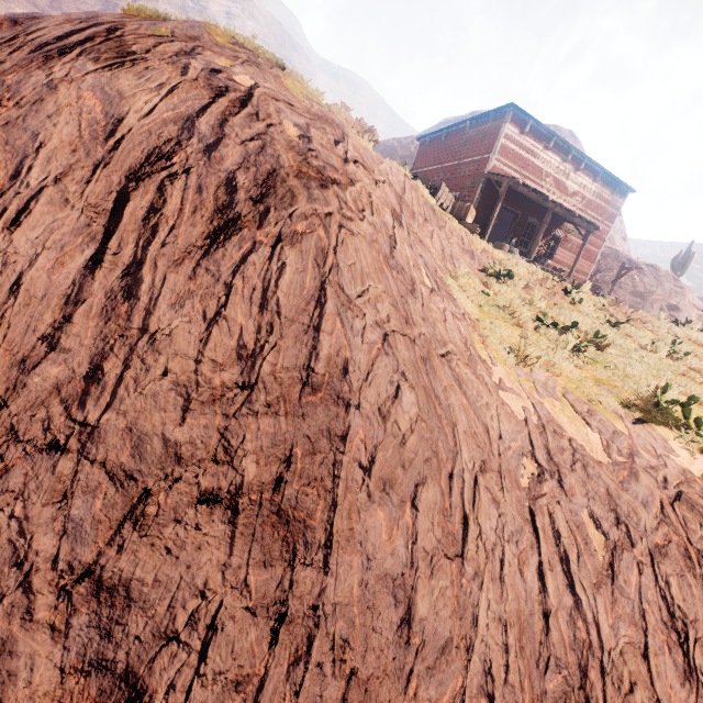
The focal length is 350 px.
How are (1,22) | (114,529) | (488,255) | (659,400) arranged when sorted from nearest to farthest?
(114,529) → (659,400) → (1,22) → (488,255)

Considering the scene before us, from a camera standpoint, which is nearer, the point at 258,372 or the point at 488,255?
the point at 258,372

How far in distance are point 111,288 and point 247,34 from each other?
103m

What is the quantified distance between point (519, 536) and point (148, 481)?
3041 mm

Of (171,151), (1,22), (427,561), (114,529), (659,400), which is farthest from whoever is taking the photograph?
(1,22)

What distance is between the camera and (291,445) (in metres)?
2.52

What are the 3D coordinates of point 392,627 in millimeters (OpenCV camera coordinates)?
(289, 1940, 2469)

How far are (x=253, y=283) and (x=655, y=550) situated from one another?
4.52 meters

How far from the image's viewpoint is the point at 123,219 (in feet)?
9.23

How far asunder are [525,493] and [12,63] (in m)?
6.80

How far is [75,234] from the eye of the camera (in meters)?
2.73

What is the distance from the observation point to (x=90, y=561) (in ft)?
7.13

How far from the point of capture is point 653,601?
126 inches

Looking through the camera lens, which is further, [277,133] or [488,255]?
[488,255]

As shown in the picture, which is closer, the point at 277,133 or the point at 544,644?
the point at 544,644

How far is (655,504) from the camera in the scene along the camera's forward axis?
3.72 meters

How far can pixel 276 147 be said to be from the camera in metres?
3.36

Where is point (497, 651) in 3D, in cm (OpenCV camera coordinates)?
(112, 230, 270)

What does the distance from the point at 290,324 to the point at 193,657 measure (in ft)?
7.33

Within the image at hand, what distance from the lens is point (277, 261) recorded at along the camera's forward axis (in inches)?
111

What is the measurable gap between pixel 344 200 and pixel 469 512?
317 centimetres

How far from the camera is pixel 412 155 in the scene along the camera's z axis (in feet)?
189

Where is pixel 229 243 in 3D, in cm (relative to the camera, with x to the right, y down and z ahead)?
(-98, -86, 280)
